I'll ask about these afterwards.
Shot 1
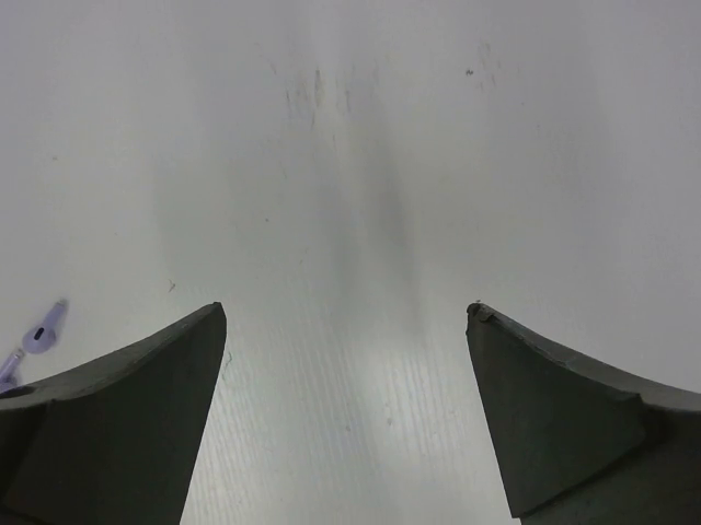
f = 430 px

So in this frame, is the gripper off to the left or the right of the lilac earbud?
Right
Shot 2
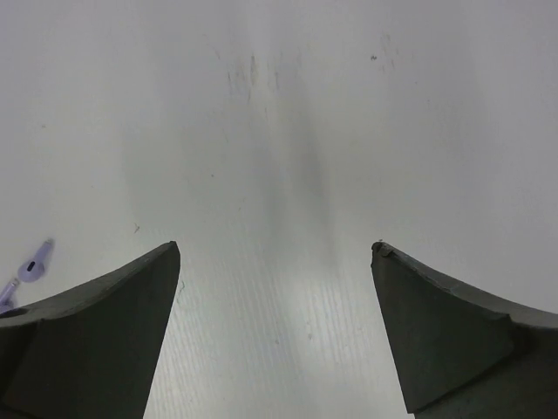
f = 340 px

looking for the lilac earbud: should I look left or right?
Left
